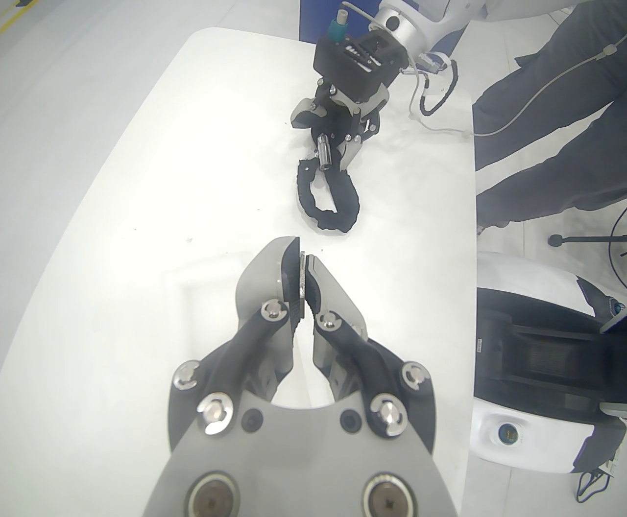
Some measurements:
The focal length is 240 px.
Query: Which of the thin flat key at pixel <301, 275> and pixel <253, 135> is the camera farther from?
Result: My answer is pixel <253, 135>.
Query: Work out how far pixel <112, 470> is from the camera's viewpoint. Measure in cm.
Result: Roughly 23.9 cm.
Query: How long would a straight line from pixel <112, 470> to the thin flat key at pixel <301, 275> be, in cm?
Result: Around 33.8 cm.
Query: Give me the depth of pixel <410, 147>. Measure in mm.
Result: I'd estimate 397 mm.
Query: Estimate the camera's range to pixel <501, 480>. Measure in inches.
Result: Approximately 29.6 in.
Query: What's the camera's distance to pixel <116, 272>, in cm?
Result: The camera is 30.6 cm from pixel <116, 272>.
